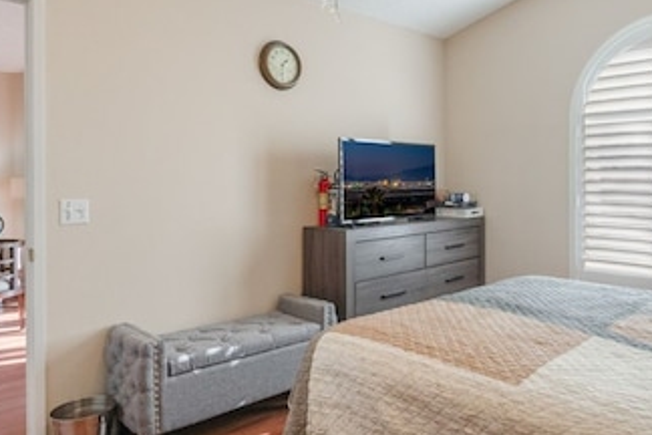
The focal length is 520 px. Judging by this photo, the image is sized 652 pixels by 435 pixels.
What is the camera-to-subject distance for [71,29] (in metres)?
2.73

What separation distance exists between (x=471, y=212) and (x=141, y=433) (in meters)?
2.63

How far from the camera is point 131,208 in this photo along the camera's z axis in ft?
9.77

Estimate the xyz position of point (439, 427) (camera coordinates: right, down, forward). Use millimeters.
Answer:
(327, 573, 1452)

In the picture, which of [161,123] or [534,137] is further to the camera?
[534,137]

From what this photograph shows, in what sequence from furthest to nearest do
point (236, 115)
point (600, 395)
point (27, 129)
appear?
1. point (236, 115)
2. point (27, 129)
3. point (600, 395)

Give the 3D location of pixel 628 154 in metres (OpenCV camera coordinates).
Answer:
(2.08, -0.43, 3.25)

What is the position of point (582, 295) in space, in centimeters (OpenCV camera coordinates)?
(115, 34, 220)

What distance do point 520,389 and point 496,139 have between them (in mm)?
3046

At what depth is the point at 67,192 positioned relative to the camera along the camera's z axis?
278 centimetres

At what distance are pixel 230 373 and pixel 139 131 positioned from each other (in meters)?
1.34

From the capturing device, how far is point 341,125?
379cm

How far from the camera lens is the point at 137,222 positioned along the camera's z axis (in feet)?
9.85

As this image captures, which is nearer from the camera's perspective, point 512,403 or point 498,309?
point 512,403

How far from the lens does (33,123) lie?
2.67 m

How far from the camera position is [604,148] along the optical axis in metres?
3.37

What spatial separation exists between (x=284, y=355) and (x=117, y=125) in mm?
1489

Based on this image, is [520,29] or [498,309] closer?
[498,309]

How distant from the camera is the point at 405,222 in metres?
3.62

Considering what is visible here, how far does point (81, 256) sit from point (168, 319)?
0.57m

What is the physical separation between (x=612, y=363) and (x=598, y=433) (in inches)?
14.5

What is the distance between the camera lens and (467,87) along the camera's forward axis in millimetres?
4244

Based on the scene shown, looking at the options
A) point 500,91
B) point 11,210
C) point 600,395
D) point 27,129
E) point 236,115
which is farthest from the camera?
point 11,210
